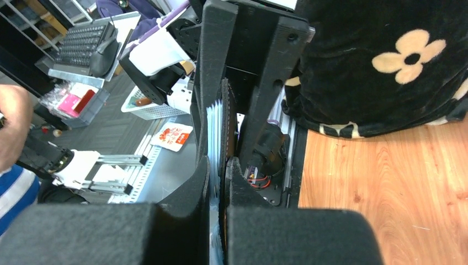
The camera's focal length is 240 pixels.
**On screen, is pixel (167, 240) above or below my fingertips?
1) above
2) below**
2

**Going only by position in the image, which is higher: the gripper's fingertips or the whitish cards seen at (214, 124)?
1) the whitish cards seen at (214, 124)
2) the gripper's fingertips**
1

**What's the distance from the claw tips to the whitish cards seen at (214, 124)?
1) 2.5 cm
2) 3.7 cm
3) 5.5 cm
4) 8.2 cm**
1

